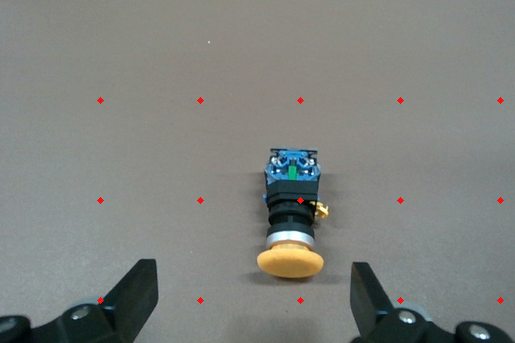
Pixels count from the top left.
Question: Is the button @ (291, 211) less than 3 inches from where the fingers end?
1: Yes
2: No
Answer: 1: Yes

